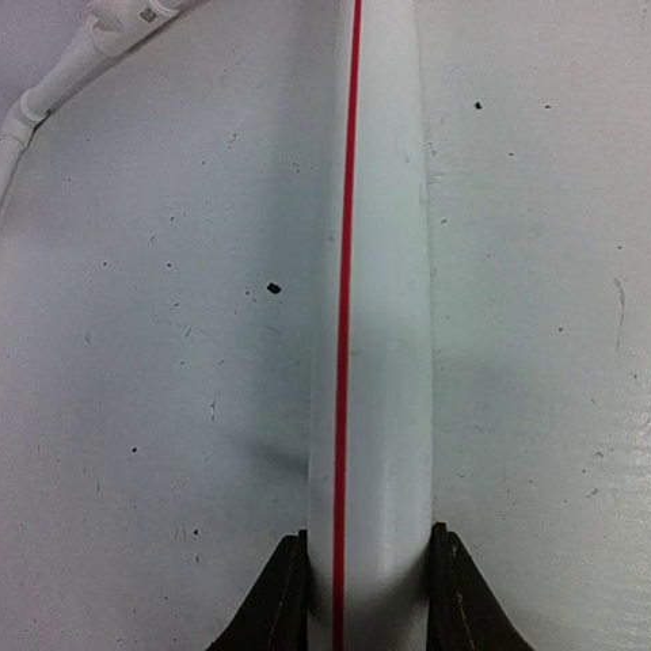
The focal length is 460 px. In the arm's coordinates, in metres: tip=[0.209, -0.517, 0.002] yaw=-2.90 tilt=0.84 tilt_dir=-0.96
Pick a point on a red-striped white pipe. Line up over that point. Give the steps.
Red-striped white pipe: pixel (369, 474)
Where the gripper would land: (376, 550)
Error right in the picture: about 0.004 m
Error up in the picture: about 0.017 m
Picture right, in the arm's axes = (cos(yaw), sin(yaw)) = (cos(-2.90), sin(-2.90)) = (-0.971, -0.239)
Picture up, in the arm's axes = (-sin(yaw), cos(yaw)) = (0.239, -0.971)
Move = error right * picture right + error up * picture up = 0.004 * (-0.971, -0.239) + 0.017 * (0.239, -0.971) = (0.000, -0.017) m
Goal = tip + move = (0.209, -0.517) + (0.000, -0.017) = (0.209, -0.534) m
Length of the move = sqrt(0.000^2 + (-0.017)^2) = 0.017 m
Lined up before the move (within 0.02 m)? 0.017 < 0.02, so yes
